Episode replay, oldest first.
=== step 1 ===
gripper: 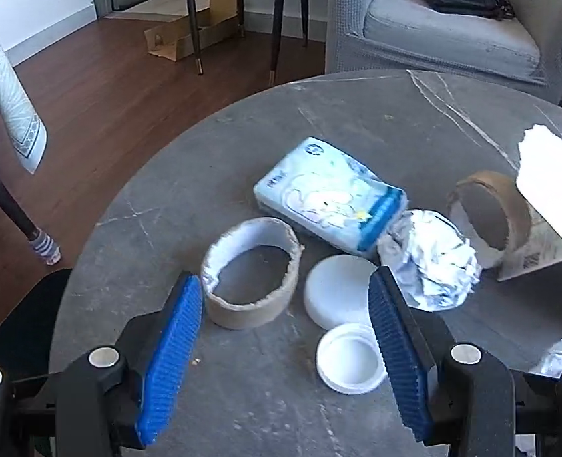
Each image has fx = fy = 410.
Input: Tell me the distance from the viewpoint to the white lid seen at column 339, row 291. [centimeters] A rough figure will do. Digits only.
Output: 19
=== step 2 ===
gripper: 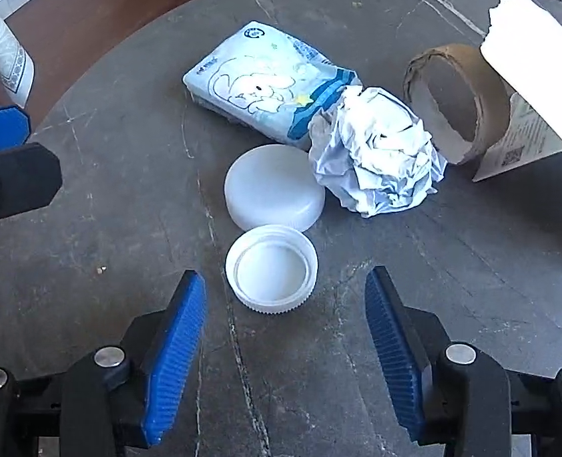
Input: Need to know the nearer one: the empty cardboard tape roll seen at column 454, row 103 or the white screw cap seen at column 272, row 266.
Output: white screw cap
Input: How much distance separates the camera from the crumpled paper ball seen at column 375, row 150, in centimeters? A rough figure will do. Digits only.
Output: 13
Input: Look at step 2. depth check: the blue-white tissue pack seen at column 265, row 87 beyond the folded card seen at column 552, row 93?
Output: Yes
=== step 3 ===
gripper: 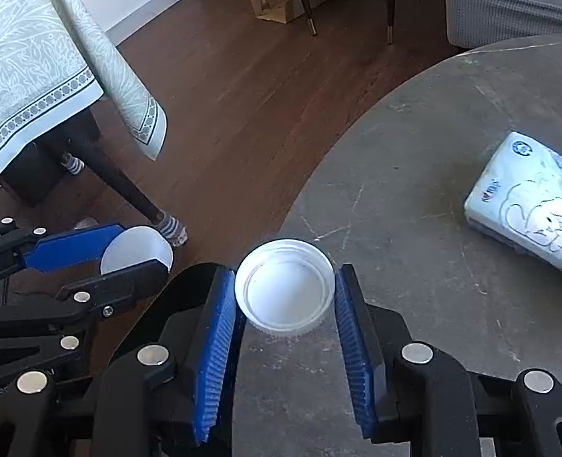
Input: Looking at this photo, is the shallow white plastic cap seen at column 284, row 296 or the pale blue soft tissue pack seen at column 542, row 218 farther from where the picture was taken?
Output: pale blue soft tissue pack
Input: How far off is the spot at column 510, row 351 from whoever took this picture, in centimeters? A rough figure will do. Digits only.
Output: 14
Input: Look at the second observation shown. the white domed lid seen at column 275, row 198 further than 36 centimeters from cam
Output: No
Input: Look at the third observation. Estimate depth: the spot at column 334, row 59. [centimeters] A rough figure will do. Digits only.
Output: 123
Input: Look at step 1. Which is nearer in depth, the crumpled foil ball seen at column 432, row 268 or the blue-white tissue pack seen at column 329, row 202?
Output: crumpled foil ball
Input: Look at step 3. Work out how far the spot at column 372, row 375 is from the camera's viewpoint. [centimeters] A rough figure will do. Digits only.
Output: 8
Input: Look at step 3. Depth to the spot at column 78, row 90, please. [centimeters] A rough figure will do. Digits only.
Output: 49
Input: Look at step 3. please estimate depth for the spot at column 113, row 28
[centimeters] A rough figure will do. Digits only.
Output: 175
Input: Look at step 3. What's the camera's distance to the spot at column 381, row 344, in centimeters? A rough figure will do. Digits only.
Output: 9
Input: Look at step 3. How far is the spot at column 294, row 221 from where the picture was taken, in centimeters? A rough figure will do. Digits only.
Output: 21
